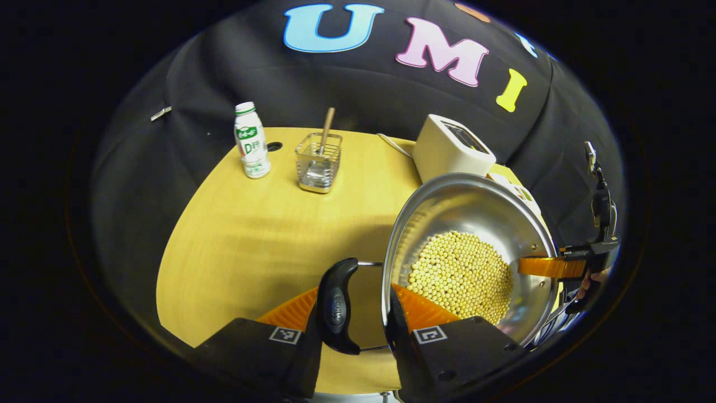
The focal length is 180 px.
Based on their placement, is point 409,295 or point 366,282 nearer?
point 409,295

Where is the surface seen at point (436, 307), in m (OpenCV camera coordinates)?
(0.051, 0.075, 0.090)

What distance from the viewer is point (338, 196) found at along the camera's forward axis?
373mm

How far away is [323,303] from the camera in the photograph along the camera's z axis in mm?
97

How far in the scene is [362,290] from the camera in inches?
9.58

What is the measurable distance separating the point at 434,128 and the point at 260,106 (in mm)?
584

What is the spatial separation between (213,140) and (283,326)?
0.853 metres

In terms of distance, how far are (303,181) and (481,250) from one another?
1.144ft

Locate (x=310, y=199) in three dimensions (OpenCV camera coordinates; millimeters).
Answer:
(-97, -13, 357)

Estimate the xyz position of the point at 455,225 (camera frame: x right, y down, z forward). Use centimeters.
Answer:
(13.5, 3.2, 21.8)

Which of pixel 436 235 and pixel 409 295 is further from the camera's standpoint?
pixel 436 235

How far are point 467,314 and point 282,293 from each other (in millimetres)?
254

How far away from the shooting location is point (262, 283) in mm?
225

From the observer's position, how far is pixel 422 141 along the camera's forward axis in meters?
0.452

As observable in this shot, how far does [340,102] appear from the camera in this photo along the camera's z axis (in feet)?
1.784

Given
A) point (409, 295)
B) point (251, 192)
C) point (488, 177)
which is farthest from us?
point (488, 177)

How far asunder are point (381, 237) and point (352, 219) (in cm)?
6.8

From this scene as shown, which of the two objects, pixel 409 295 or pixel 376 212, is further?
pixel 376 212

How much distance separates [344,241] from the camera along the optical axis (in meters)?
0.303

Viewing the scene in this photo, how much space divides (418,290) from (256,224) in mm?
292

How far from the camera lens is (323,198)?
364 millimetres

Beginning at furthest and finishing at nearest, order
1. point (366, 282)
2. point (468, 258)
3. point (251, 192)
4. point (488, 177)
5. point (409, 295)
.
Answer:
point (488, 177)
point (251, 192)
point (366, 282)
point (468, 258)
point (409, 295)

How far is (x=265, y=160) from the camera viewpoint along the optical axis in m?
0.364
